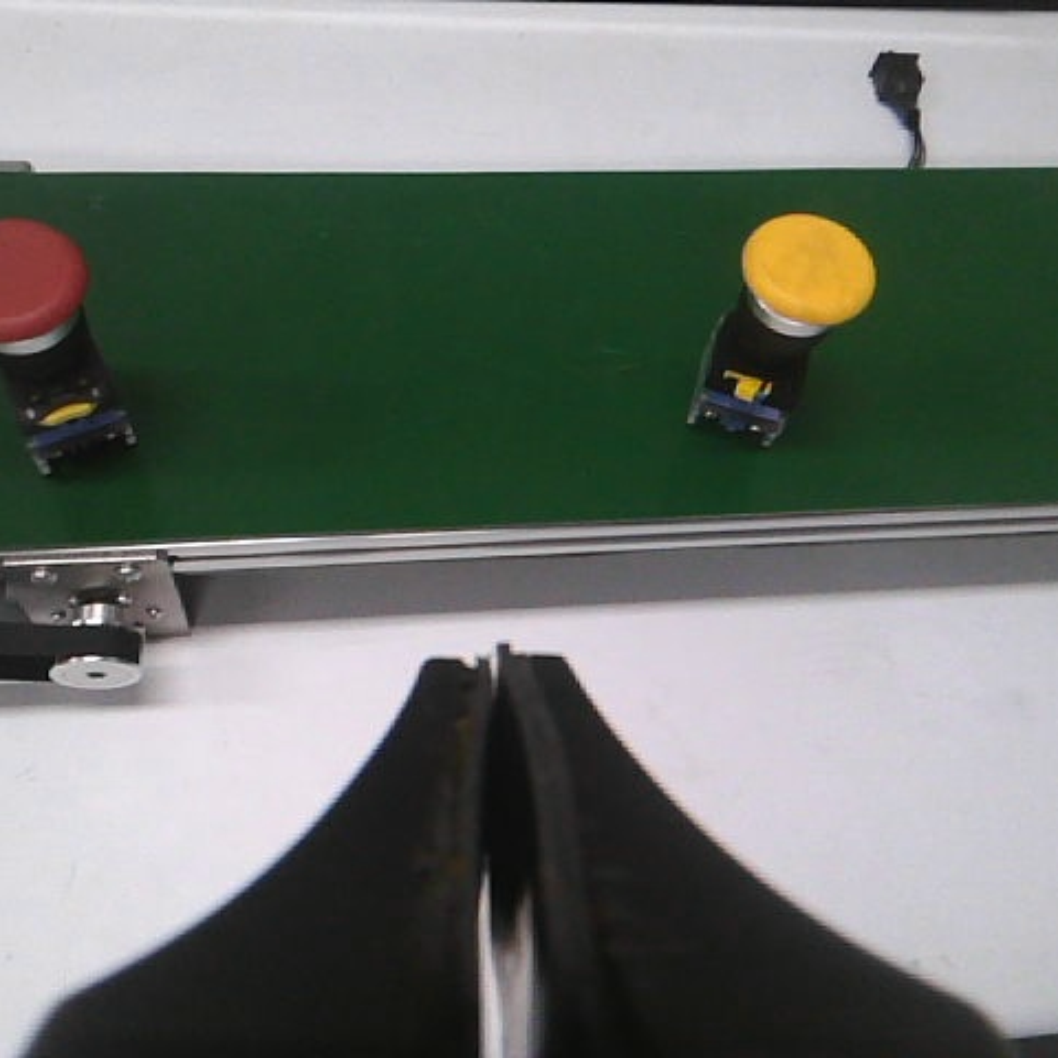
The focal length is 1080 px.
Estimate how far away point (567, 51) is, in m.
0.543
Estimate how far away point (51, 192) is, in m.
0.386
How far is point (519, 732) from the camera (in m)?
0.103
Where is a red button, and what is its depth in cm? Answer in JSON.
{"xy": [9, 281], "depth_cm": 27.8}
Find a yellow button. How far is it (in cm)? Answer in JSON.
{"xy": [807, 265], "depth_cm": 30.3}
